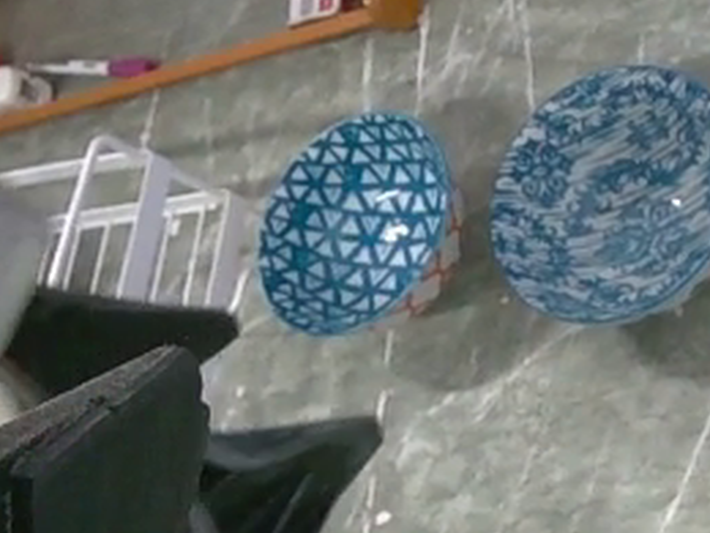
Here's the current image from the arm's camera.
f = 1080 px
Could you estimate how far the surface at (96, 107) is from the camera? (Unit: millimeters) Somewhere near 800 millimeters.
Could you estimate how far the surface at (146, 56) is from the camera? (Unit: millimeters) Somewhere near 786 millimeters.
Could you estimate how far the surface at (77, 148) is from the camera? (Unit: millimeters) Somewhere near 798 millimeters.
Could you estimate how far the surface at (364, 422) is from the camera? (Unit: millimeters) Somewhere near 375 millimeters.
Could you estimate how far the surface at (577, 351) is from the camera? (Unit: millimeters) Somewhere near 495 millimeters.
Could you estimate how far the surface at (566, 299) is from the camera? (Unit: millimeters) Somewhere near 461 millimeters.
